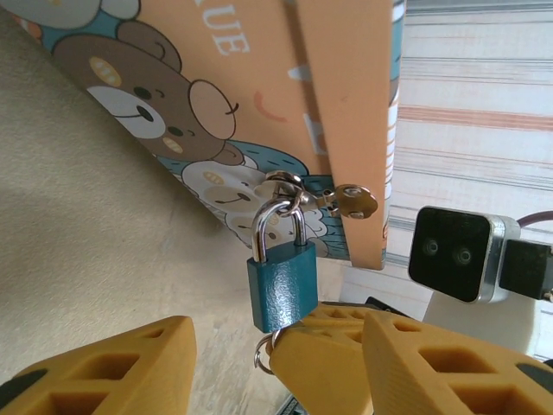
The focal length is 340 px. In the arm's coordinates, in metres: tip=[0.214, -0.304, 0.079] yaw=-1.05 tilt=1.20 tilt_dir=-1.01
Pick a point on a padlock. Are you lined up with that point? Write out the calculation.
Padlock: at (282, 270)
Spot straight below the gripper: (101, 280)
Gap right in the image ≈ 0.018 m
Gap up in the image ≈ 0.007 m
Image right, in the arm's axes = (cos(yaw), sin(yaw)) = (cos(-1.05), sin(-1.05)) = (0.498, -0.867)
Image up, in the arm's axes = (-sin(yaw), cos(yaw)) = (0.867, 0.498)
Move = gap right × image right + gap up × image up = 0.018 × (0.498, -0.867) + 0.007 × (0.867, 0.498) = (0.015, -0.012) m
Goal = tip + move = (0.214, -0.304) + (0.015, -0.012) = (0.229, -0.316) m
Distance to move = √(0.015² + (-0.012)²) = 0.019 m
Lined up (within 0.02 m)? 0.019 < 0.02, so yes
